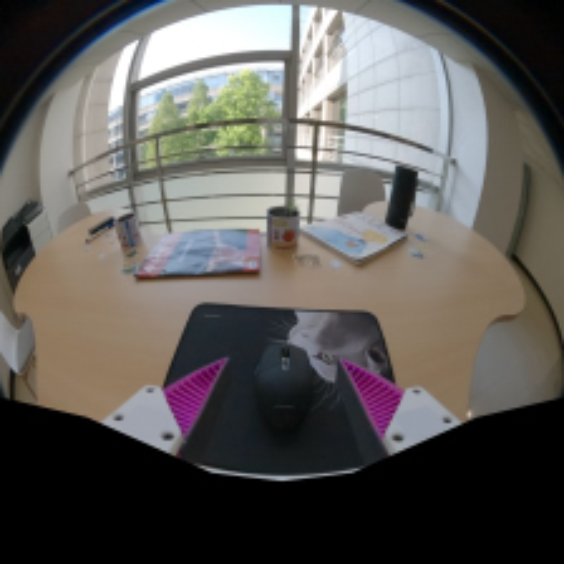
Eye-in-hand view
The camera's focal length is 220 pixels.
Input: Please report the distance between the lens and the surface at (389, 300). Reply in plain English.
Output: 0.37m, roughly.
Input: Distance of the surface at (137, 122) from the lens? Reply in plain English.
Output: About 1.26m.
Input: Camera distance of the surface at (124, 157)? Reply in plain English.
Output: About 1.41m from the camera.
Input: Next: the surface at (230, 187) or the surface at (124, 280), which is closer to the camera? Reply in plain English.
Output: It looks like the surface at (124, 280) is nearer.
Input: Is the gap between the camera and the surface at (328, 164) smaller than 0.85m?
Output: nope
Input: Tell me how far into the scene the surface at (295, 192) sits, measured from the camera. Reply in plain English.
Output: I'd say 1.74m.
